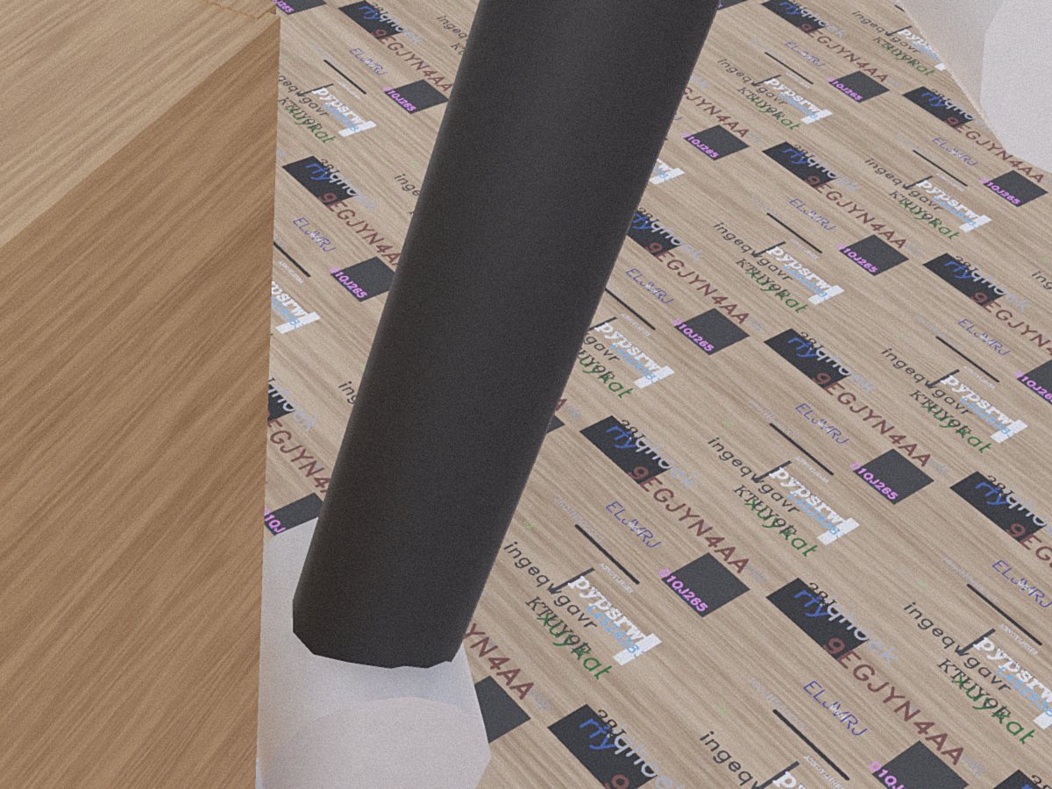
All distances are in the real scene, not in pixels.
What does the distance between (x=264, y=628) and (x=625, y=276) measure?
1.759 ft

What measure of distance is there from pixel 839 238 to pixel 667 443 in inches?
10.37

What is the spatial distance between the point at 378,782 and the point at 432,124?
692 mm

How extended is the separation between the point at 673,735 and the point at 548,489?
0.593ft

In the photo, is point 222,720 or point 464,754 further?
point 464,754

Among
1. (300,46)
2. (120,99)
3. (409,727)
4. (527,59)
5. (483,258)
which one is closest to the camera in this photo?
(120,99)

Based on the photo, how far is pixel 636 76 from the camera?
0.526 metres

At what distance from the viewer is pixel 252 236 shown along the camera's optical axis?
0.429m

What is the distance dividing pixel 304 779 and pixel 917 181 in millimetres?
794

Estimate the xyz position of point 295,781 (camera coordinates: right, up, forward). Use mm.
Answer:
(-88, -149, 691)

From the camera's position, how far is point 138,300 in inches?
15.21

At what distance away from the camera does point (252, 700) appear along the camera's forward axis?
1.815 feet

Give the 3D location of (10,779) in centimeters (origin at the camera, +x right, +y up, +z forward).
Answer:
(-11.8, -8.8, 41.3)

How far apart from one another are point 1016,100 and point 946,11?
29 millimetres

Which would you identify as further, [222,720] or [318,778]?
[318,778]

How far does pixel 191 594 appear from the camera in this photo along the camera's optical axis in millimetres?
476

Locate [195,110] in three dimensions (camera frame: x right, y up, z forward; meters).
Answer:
(-0.070, 0.060, 0.380)

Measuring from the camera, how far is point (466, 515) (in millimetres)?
635

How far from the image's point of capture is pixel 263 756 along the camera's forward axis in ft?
2.265

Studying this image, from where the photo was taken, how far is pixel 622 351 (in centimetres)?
113.5

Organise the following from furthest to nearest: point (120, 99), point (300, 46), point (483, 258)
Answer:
1. point (300, 46)
2. point (483, 258)
3. point (120, 99)

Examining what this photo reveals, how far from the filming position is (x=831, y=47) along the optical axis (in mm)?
1457
